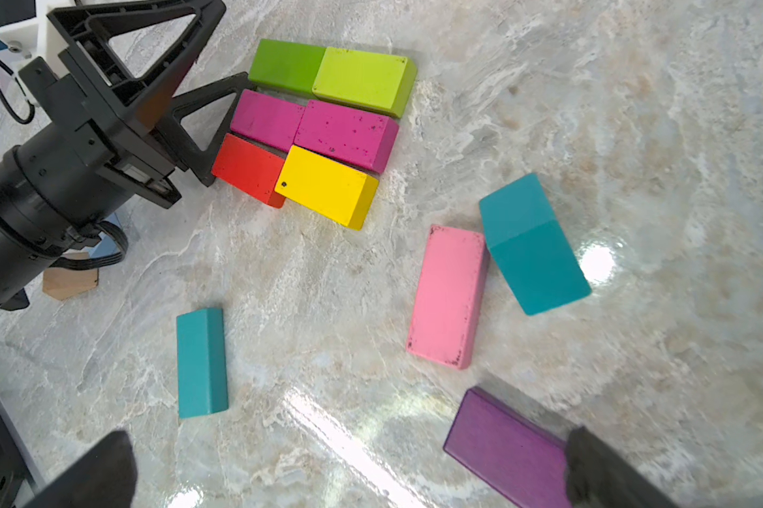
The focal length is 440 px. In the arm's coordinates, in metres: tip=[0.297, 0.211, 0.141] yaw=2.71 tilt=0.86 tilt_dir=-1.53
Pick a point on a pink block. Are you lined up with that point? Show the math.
Pink block: pixel (449, 297)
Spot straight below the gripper: (484, 395)
Error right in the image ≈ -0.013 m
Error up in the image ≈ 0.040 m
Image right, in the arm's axes = (cos(yaw), sin(yaw)) = (cos(2.71), sin(2.71)) = (-0.908, 0.418)
Image up, in the arm's axes = (-sin(yaw), cos(yaw)) = (-0.418, -0.908)
Move = error right × image right + error up × image up = -0.013 × (-0.908, 0.418) + 0.040 × (-0.418, -0.908) = (-0.005, -0.042) m
Target = tip + move = (0.297, 0.211) + (-0.005, -0.042) = (0.292, 0.169) m
Length of the move = √((-0.005)² + (-0.042)²) = 0.042 m
Lined up (within 0.02 m)? 0.042 ≥ 0.02, so no
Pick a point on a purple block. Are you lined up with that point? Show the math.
Purple block: pixel (509, 462)
Spot straight below the gripper: (484, 395)
Error right in the image ≈ 0.009 m
Error up in the image ≈ -0.024 m
Image right, in the arm's axes = (cos(yaw), sin(yaw)) = (cos(2.71), sin(2.71)) = (-0.908, 0.418)
Image up, in the arm's axes = (-sin(yaw), cos(yaw)) = (-0.418, -0.908)
Move = error right × image right + error up × image up = 0.009 × (-0.908, 0.418) + (-0.024) × (-0.418, -0.908) = (0.002, 0.026) m
Target = tip + move = (0.297, 0.211) + (0.002, 0.026) = (0.299, 0.237) m
Length of the move = √(0.002² + 0.026²) = 0.026 m
Lined up (within 0.02 m)? 0.026 ≥ 0.02, so no
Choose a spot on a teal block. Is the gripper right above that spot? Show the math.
Teal block: pixel (530, 246)
Spot straight below the gripper: (484, 395)
Error right in the image ≈ 0.027 m
Error up in the image ≈ 0.058 m
Image right, in the arm's axes = (cos(yaw), sin(yaw)) = (cos(2.71), sin(2.71)) = (-0.908, 0.418)
Image up, in the arm's axes = (-sin(yaw), cos(yaw)) = (-0.418, -0.908)
Move = error right × image right + error up × image up = 0.027 × (-0.908, 0.418) + 0.058 × (-0.418, -0.908) = (-0.049, -0.041) m
Target = tip + move = (0.297, 0.211) + (-0.049, -0.041) = (0.248, 0.170) m
Length of the move = √((-0.049)² + (-0.041)²) = 0.064 m
Lined up (within 0.02 m)? 0.064 ≥ 0.02, so no
